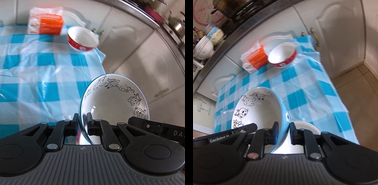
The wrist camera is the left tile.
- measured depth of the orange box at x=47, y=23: 29.1 centimetres.
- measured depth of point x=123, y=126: 8.7 centimetres.
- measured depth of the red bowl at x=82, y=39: 37.7 centimetres.
